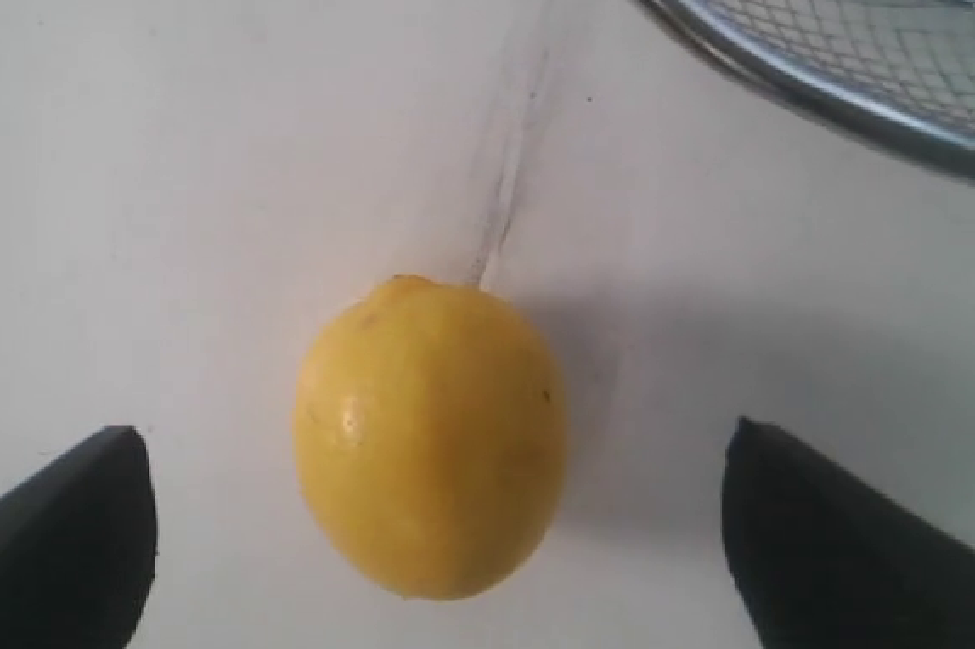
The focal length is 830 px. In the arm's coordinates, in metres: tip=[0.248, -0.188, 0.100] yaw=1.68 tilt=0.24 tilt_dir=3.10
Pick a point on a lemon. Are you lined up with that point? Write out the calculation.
Lemon: at (433, 435)
Going straight down, the gripper lands at: (431, 419)
Gap right in the picture: about 0.001 m
Gap up in the picture: about -0.003 m
Picture right, in the arm's axes = (cos(yaw), sin(yaw)) = (cos(1.68), sin(1.68)) = (-0.109, 0.994)
Picture up, in the arm's axes = (-sin(yaw), cos(yaw)) = (-0.994, -0.109)
Move = gap right * picture right + gap up * picture up = 0.001 * (-0.109, 0.994) + (-0.003) * (-0.994, -0.109) = (0.003, 0.001) m
Goal = tip + move = (0.248, -0.188) + (0.003, 0.001) = (0.251, -0.187) m
Distance to move = sqrt(0.003^2 + 0.001^2) = 0.003 m
Lined up (within 0.02 m)? 0.003 < 0.02, so yes
